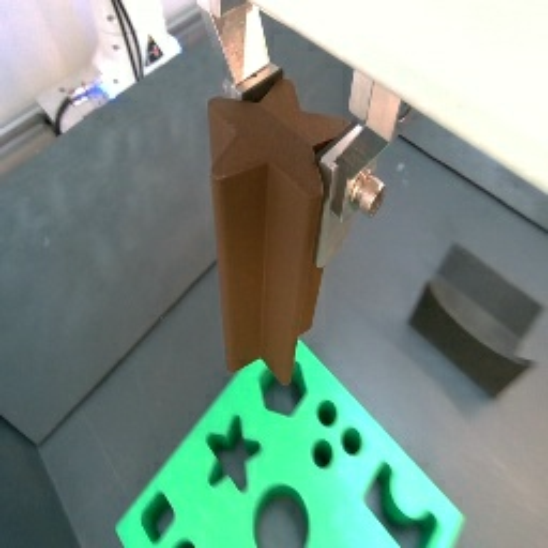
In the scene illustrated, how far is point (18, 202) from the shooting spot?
1.202 feet

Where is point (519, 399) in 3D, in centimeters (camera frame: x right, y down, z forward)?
(30.4, 11.2, 40.1)

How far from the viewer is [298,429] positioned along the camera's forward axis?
1.146ft

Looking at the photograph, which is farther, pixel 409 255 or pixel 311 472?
pixel 409 255

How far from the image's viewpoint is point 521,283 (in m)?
0.47

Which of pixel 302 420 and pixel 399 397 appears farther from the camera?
pixel 399 397

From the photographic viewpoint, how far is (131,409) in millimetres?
413

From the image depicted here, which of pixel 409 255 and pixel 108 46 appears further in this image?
pixel 108 46

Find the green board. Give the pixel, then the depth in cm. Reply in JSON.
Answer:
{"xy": [189, 489], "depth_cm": 32.7}

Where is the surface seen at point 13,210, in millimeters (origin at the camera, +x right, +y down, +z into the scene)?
(-279, -54, 364)

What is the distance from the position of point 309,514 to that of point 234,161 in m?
0.28

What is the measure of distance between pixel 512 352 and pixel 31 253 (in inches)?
23.11

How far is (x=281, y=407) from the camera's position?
40.6cm

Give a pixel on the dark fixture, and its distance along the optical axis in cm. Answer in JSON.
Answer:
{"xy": [478, 311], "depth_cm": 44.0}

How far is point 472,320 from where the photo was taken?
43.4 cm

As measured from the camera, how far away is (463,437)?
385 mm

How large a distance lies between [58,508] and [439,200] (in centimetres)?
61.4

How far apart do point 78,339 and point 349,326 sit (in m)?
0.35

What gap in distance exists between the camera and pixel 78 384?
0.41 metres
